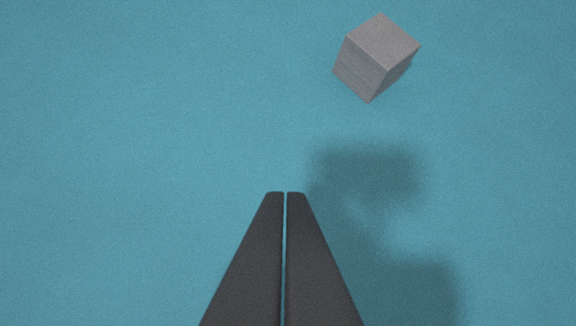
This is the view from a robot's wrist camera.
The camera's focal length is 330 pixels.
Query: The point at (36, 256) or the block located at (374, 56), farther from camera? Use a full sentence.
Result: Given the point at (36, 256) and the block located at (374, 56), the farther one from the lens is the block located at (374, 56).
Query: Tell me the distance from the viewpoint to the point at (414, 228). Use a full sentence.
Result: The distance from the camera to the point at (414, 228) is 0.214 meters.
Query: dist the point at (36, 256) to the point at (342, 123)? Use a full sentence.
Result: The distance separating the point at (36, 256) and the point at (342, 123) is roughly 0.202 meters.
Query: Farther one, the point at (144, 114) or the point at (501, 21)? Use a full sentence.
Result: Of the pair the point at (144, 114) and the point at (501, 21), the one farther out is the point at (501, 21).
Query: how far away is the point at (403, 269) from the camera in this shot
Use a full sentence.
Result: Measured from the camera, the point at (403, 269) is 0.201 meters away.
Query: What distance is there between the point at (144, 114) and the block located at (374, 56)? Use a full sentence.
Result: The estimated distance from the block located at (374, 56) to the point at (144, 114) is 0.160 meters.
Query: Which one is closer to the lens, the point at (342, 123) or the point at (414, 248), in this image? Use a full sentence.
Result: Out of the point at (342, 123) and the point at (414, 248), closest to the camera is the point at (414, 248).
